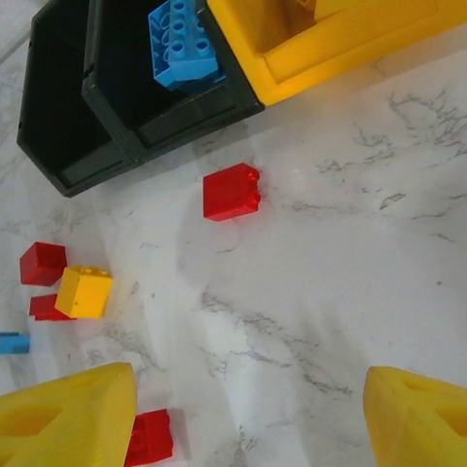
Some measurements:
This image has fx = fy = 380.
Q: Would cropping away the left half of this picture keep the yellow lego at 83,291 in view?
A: No
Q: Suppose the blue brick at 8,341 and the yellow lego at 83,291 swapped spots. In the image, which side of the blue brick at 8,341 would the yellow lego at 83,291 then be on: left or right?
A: Left
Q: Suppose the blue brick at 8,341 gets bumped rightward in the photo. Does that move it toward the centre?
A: Yes
